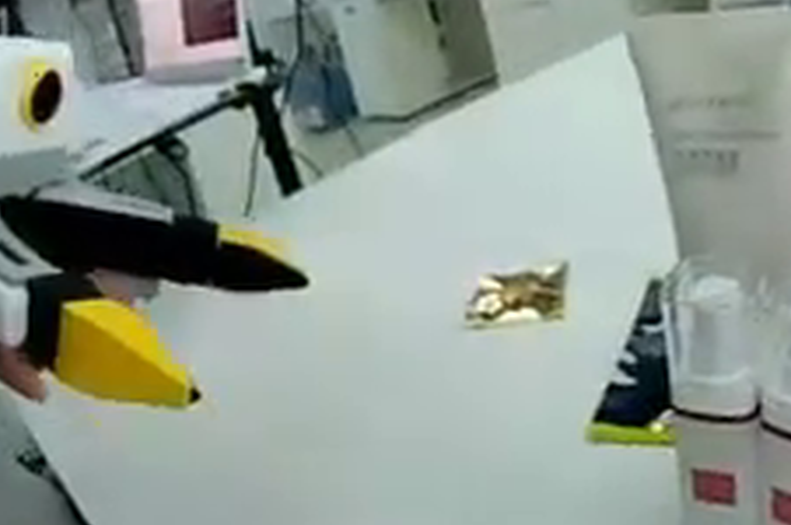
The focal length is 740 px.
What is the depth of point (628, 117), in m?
0.79
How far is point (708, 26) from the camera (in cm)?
21.4
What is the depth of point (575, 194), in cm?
61.7
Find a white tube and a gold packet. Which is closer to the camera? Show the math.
White tube: pixel (722, 71), depth ≈ 21.6 cm
Gold packet: pixel (530, 295), depth ≈ 47.9 cm
Compare the depths: 21.6 < 47.9
Answer: white tube
